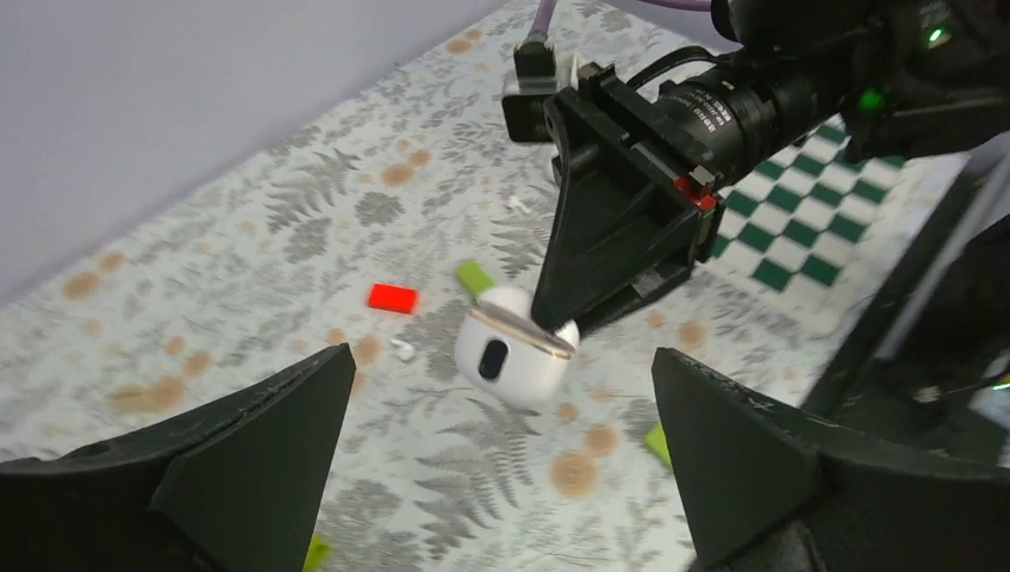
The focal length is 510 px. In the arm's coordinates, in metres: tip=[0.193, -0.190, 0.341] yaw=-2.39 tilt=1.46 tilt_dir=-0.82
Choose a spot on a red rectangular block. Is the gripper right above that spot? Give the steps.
Red rectangular block: pixel (391, 298)
Spot straight below the gripper: (520, 537)
Gap right in the image ≈ -0.135 m
Gap up in the image ≈ 0.232 m
Image right, in the arm's axes = (cos(yaw), sin(yaw)) = (cos(-2.39), sin(-2.39)) = (-0.731, -0.683)
Image up, in the arm's axes = (-sin(yaw), cos(yaw)) = (0.683, -0.731)
Move = gap right × image right + gap up × image up = -0.135 × (-0.731, -0.683) + 0.232 × (0.683, -0.731) = (0.257, -0.077) m
New position = tip + move = (0.193, -0.190) + (0.257, -0.077) = (0.450, -0.267) m
Length of the move = √(0.257² + (-0.077)²) = 0.268 m
Lined up (within 0.02 m)? 0.268 ≥ 0.02, so no
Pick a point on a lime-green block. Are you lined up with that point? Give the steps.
Lime-green block: pixel (472, 274)
Spot straight below the gripper: (520, 537)
Gap right in the image ≈ -0.048 m
Gap up in the image ≈ 0.259 m
Image right, in the arm's axes = (cos(yaw), sin(yaw)) = (cos(-2.39), sin(-2.39)) = (-0.731, -0.683)
Image up, in the arm's axes = (-sin(yaw), cos(yaw)) = (0.683, -0.731)
Move = gap right × image right + gap up × image up = -0.048 × (-0.731, -0.683) + 0.259 × (0.683, -0.731) = (0.212, -0.157) m
New position = tip + move = (0.193, -0.190) + (0.212, -0.157) = (0.405, -0.347) m
Length of the move = √(0.212² + (-0.157)²) = 0.264 m
Lined up (within 0.02 m)? 0.264 ≥ 0.02, so no
